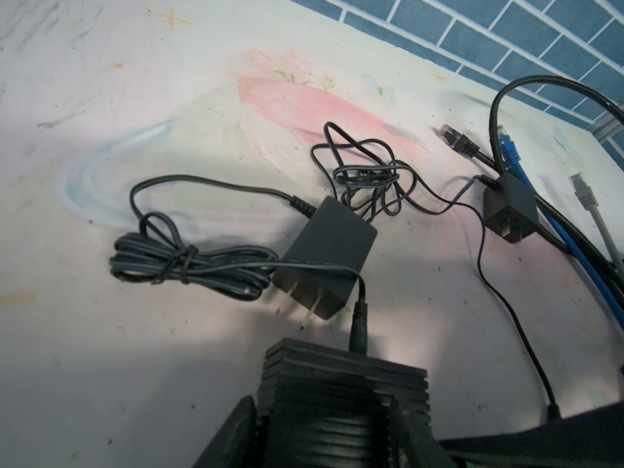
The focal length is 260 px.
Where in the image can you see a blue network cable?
(511,156)

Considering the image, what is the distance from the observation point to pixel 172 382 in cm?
10.1

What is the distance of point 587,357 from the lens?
0.196 m

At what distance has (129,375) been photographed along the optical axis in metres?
0.098

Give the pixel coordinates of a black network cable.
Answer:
(460, 146)

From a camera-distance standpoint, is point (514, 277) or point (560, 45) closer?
point (514, 277)

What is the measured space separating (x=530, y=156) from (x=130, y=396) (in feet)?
1.606

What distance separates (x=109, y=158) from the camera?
14.2 cm

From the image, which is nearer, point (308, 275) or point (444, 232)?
point (308, 275)

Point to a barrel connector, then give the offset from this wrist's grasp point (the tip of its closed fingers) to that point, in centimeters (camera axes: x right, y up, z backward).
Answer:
(359, 324), offset (2.0, 1.7, -3.3)

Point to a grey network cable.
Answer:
(584, 191)

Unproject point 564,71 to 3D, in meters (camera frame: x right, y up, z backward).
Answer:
(0.437, 0.262, -0.462)

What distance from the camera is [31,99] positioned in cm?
14.6

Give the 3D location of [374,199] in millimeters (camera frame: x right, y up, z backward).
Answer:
(45, 22, -191)

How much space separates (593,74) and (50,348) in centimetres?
76.3

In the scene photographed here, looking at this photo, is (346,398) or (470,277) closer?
(346,398)

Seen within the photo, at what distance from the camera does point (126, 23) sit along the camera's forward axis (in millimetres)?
202

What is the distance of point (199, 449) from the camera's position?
0.304 feet

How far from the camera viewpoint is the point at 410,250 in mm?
185

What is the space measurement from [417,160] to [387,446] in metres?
0.224
